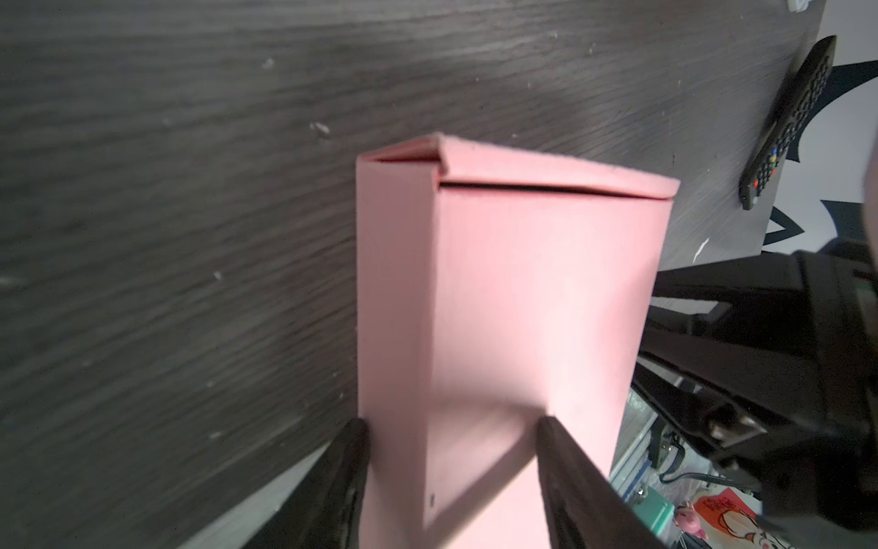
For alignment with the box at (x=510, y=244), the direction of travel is right.
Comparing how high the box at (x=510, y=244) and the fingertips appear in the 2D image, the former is higher.
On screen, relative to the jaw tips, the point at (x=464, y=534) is lower.
